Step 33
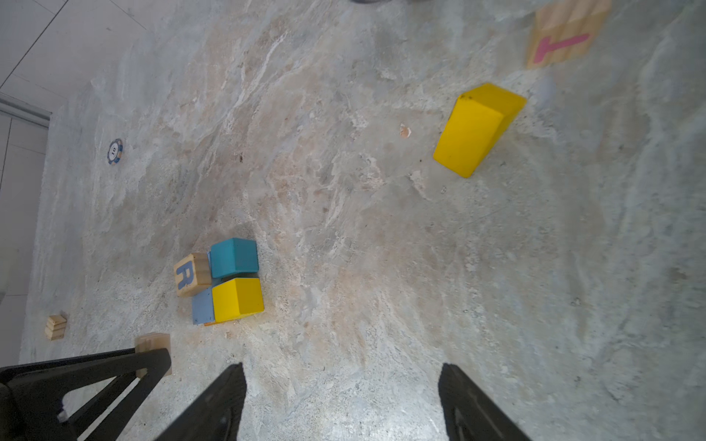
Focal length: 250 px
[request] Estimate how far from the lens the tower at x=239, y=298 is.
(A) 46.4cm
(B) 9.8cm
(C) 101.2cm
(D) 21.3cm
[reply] D
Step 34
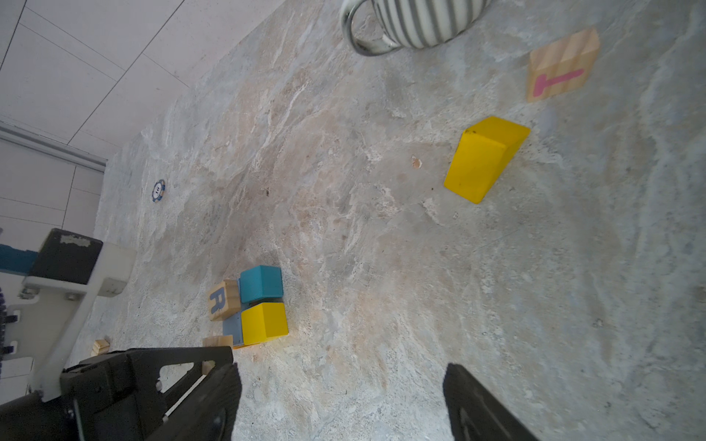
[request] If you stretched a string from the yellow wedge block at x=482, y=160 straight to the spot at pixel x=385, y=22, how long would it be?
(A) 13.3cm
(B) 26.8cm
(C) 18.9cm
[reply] A
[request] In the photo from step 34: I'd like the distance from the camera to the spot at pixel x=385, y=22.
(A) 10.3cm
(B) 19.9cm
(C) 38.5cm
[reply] B
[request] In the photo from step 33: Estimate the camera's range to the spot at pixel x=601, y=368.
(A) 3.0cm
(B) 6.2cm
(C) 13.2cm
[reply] C
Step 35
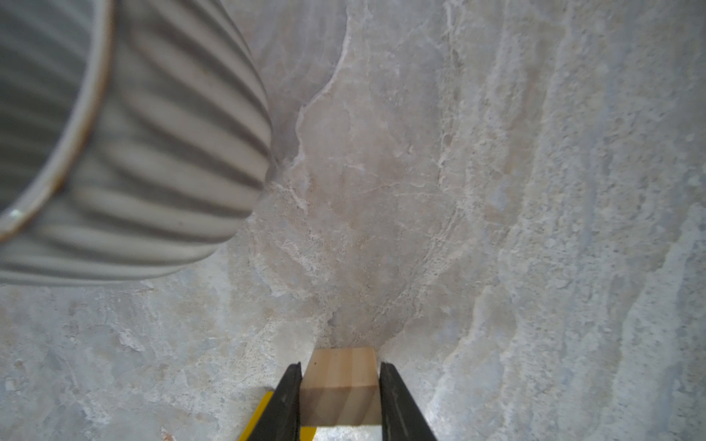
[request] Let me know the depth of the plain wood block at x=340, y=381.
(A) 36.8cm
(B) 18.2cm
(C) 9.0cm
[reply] C
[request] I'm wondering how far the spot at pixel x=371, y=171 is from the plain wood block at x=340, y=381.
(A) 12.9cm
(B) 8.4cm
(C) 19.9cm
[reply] B
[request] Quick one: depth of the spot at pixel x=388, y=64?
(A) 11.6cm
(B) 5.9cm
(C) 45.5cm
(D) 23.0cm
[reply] A
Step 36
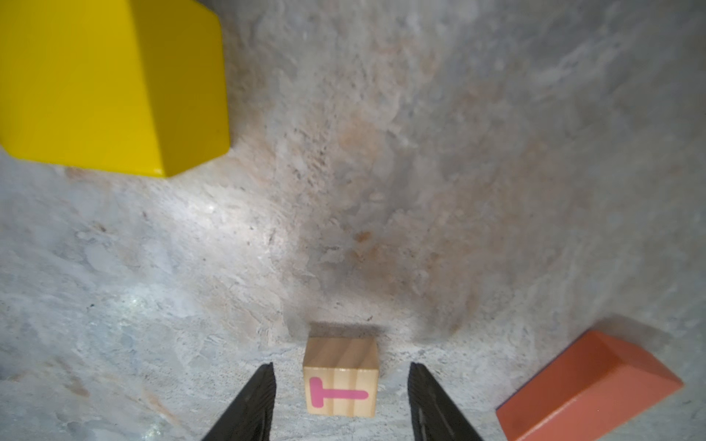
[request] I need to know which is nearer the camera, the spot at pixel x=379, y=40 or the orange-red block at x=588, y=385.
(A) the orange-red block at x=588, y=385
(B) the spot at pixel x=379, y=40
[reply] B
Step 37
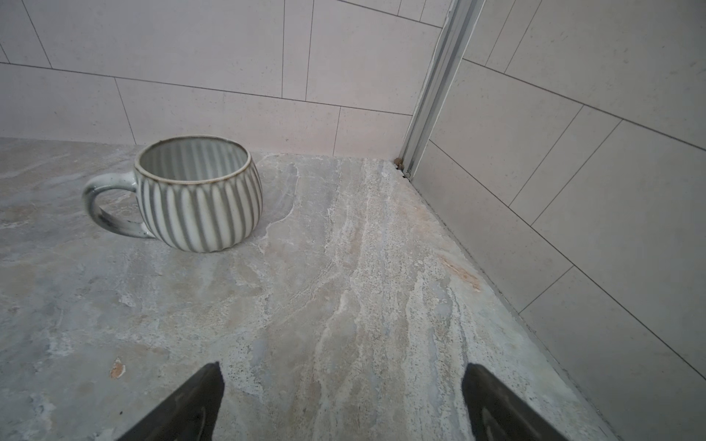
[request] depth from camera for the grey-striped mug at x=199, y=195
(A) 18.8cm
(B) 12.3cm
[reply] A
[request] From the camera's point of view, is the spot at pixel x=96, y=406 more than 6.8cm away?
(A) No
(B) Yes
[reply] B
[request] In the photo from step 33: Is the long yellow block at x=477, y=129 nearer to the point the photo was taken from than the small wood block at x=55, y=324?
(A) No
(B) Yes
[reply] B
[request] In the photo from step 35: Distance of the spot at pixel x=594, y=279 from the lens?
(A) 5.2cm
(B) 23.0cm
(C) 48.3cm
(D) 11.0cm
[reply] D
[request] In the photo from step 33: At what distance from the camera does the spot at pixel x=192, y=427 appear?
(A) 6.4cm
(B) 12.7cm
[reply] A
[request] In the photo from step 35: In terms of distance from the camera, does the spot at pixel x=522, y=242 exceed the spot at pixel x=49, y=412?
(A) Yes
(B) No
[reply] B
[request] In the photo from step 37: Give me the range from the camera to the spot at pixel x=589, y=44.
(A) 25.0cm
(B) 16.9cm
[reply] A
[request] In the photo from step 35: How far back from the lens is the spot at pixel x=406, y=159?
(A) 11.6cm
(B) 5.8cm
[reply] A
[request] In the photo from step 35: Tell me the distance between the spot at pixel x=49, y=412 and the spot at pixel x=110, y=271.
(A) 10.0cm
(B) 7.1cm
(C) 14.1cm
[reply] C
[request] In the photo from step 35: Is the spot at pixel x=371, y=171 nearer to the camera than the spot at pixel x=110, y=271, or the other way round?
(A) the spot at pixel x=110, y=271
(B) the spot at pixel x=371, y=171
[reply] A
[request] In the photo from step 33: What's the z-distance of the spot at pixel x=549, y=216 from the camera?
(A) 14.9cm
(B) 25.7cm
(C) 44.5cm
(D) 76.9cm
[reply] A
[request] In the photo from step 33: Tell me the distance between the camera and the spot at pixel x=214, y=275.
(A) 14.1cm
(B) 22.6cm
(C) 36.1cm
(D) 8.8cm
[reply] B
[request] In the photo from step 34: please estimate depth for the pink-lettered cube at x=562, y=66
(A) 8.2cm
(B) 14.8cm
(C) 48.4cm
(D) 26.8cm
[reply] B
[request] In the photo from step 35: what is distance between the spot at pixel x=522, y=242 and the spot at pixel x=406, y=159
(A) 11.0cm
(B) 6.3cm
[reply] B
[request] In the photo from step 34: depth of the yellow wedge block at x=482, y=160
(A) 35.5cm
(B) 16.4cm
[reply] B
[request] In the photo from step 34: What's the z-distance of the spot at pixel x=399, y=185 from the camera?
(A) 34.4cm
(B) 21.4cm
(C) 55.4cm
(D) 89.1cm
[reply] B
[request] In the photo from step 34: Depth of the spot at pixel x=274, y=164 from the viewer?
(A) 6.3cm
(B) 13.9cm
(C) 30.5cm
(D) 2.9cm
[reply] C
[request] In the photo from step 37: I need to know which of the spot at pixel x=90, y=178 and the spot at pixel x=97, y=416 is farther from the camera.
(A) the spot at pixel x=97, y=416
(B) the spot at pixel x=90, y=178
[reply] B
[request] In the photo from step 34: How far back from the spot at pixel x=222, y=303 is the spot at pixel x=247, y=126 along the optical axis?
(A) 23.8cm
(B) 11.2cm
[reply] B
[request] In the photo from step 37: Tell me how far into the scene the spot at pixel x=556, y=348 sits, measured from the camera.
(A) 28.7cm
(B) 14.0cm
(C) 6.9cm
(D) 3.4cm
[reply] A
